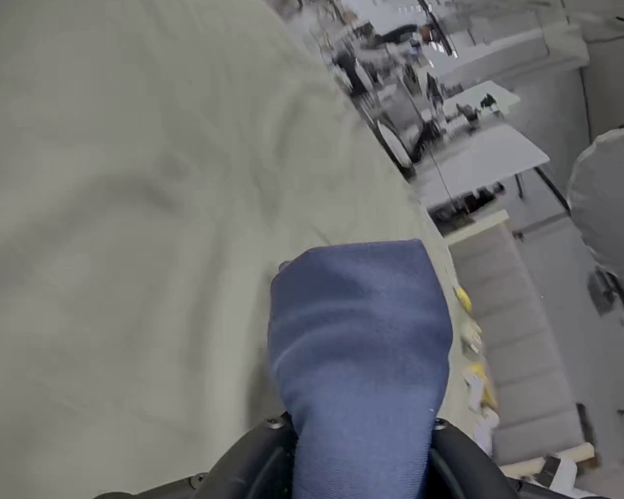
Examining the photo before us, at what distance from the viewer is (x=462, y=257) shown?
1.27 meters

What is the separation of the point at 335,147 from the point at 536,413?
1.11 m

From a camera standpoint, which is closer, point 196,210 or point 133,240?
point 133,240

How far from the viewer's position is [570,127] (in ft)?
15.69

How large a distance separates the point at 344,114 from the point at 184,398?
0.77 m

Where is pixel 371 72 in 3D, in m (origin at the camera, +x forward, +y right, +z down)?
(3.538, 0.747, -2.598)

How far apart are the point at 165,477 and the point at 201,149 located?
254mm

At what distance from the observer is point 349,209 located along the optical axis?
0.47 m

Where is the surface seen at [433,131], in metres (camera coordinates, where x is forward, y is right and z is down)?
(2.643, 1.230, -1.292)

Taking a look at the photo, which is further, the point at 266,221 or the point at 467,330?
the point at 467,330

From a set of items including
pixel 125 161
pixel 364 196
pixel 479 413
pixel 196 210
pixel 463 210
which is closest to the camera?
pixel 125 161

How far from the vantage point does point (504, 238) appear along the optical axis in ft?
3.81

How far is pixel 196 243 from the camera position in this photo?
0.20 metres

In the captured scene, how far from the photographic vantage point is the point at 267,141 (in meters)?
0.34

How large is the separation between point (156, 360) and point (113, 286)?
0.165 ft

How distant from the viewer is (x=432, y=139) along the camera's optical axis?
272.7cm

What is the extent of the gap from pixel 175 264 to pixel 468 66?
6.48 metres

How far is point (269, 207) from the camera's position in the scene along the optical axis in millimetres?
293

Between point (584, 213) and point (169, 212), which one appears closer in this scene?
point (169, 212)

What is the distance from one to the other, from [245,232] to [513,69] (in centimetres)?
695.5

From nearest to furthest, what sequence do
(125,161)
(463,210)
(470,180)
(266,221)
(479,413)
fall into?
(125,161)
(266,221)
(479,413)
(470,180)
(463,210)

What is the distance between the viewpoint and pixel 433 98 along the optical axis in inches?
94.98

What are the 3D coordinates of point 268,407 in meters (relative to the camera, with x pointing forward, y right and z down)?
(0.186, -0.036, 0.115)
